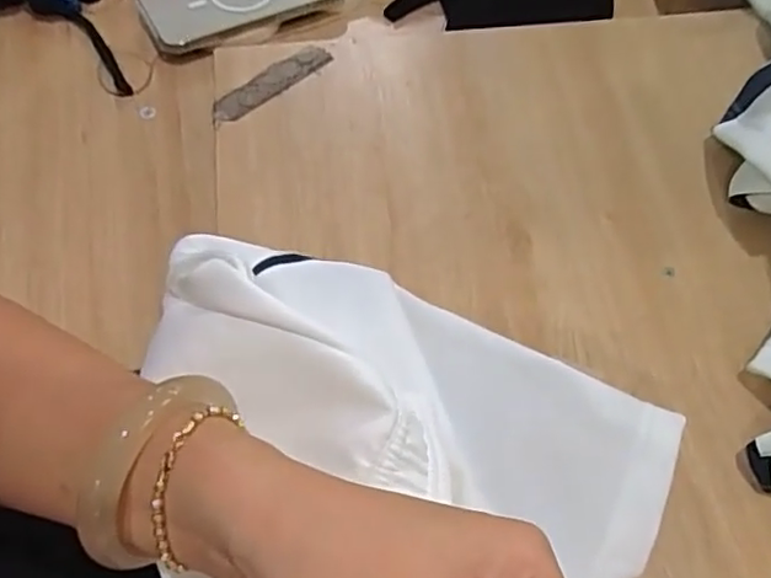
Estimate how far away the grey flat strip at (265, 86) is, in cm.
52.3
